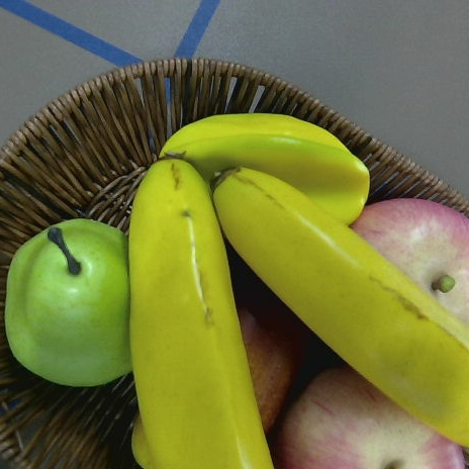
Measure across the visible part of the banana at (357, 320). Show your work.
True size ≈ 3.9 cm
Edges: (334, 350), (399, 270)
Apparent size = √((399 - 334)² + (350 - 270)²) = 103 px
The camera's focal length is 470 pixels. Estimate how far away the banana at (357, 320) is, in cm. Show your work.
Depth = focal length × true size / apparent size = 470 × 3.9 / 103 = 17.8 cm
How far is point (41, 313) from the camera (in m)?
0.175
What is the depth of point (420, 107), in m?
0.302
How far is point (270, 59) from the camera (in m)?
0.289
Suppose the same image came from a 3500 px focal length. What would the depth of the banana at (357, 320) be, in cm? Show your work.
Depth = focal length × true size / apparent size = 3500 × 3.9 / 103 = 132.5 cm
